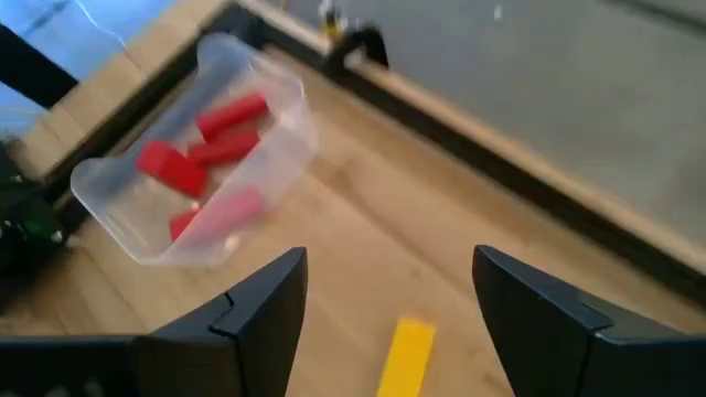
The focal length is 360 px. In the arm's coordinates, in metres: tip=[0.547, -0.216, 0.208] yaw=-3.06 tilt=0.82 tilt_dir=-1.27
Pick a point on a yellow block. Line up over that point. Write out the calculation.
Yellow block: pixel (410, 349)
Spot straight below the gripper: (427, 324)
Offset right in the image ≈ -0.014 m
Offset up in the image ≈ -0.019 m
Image right, in the arm's axes = (cos(yaw), sin(yaw)) = (cos(-3.06), sin(-3.06)) = (-0.997, -0.082)
Image up, in the arm's axes = (-sin(yaw), cos(yaw)) = (0.082, -0.997)
Move = offset right × image right + offset up × image up = -0.014 × (-0.997, -0.082) + (-0.019) × (0.082, -0.997) = (0.012, 0.020) m
Target = tip + move = (0.547, -0.216) + (0.012, 0.020) = (0.559, -0.196) m
Length of the move = √(0.012² + 0.020²) = 0.023 m
Lined up before the move (within 0.02 m)? 0.023 ≥ 0.02, so no
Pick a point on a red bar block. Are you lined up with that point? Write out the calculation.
Red bar block: pixel (232, 148)
Spot straight below the gripper: (427, 324)
Offset right in the image ≈ -0.189 m
Offset up in the image ≈ 0.176 m
Image right, in the arm's axes = (cos(yaw), sin(yaw)) = (cos(-3.06), sin(-3.06)) = (-0.997, -0.082)
Image up, in the arm's axes = (-sin(yaw), cos(yaw)) = (0.082, -0.997)
Move = offset right × image right + offset up × image up = -0.189 × (-0.997, -0.082) + 0.176 × (0.082, -0.997) = (0.203, -0.160) m
Target = tip + move = (0.547, -0.216) + (0.203, -0.160) = (0.750, -0.376) m
Length of the move = √(0.203² + (-0.160)²) = 0.258 m
Lined up (within 0.02 m)? 0.258 ≥ 0.02, so no
